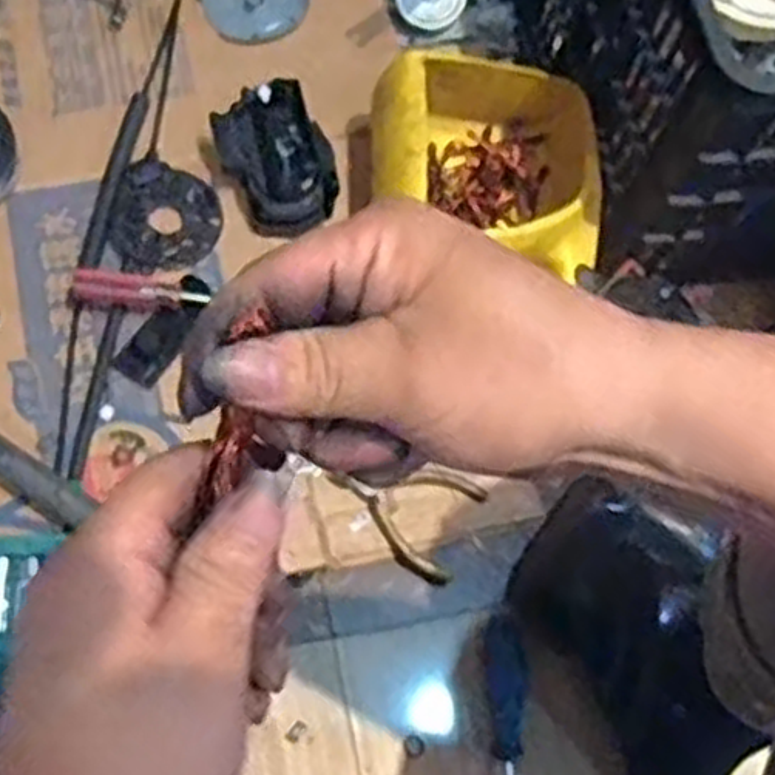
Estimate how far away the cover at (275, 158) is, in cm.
89.0
